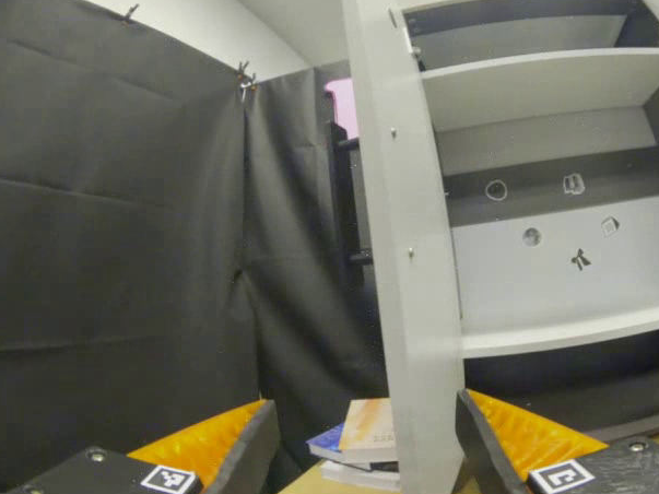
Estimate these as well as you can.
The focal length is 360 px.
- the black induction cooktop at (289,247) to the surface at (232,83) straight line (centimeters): no black induction cooktop visible
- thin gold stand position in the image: no thin gold stand in this image
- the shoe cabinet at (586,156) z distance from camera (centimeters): 56.1
